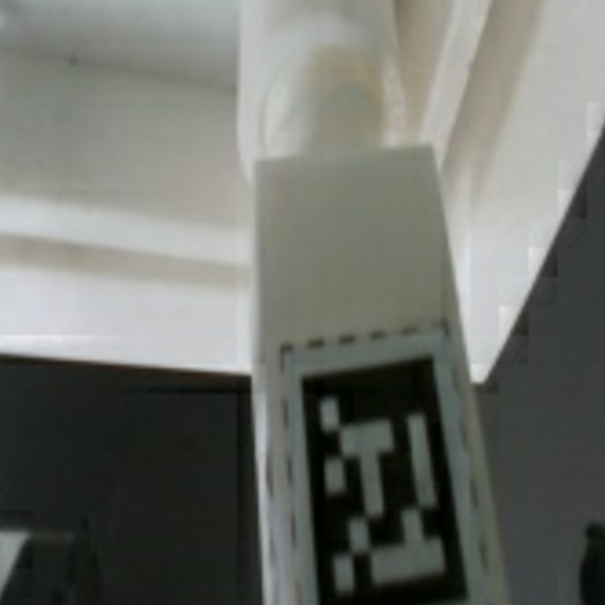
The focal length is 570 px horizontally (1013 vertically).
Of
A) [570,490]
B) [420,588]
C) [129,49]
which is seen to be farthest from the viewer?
[570,490]

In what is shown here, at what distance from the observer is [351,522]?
7.6cm

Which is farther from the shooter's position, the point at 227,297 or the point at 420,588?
the point at 227,297

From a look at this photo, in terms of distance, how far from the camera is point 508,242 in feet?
0.416

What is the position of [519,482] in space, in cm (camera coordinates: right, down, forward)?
(9.4, 4.4, 25.1)

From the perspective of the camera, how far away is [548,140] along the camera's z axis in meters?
0.113

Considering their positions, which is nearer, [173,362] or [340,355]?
[340,355]

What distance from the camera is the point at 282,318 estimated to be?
0.270ft

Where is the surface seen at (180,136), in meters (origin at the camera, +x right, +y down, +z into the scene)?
(-0.027, -0.021, 0.127)

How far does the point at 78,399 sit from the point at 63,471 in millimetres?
33

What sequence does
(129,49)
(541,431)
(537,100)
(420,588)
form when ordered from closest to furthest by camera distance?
(420,588), (537,100), (129,49), (541,431)

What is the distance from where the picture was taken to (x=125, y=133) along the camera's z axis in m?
0.125

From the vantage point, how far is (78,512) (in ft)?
0.819

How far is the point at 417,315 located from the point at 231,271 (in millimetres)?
58

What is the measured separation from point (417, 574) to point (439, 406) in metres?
0.014

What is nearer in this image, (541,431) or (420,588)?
(420,588)

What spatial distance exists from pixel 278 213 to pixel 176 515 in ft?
0.609

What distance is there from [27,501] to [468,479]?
0.217 meters

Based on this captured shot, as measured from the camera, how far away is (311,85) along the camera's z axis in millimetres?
98

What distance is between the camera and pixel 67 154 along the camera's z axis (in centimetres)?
12.1

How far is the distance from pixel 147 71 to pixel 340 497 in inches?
3.19

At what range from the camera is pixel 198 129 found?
12.8cm

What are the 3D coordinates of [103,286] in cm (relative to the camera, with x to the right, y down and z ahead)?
(-4.5, -0.2, 12.9)
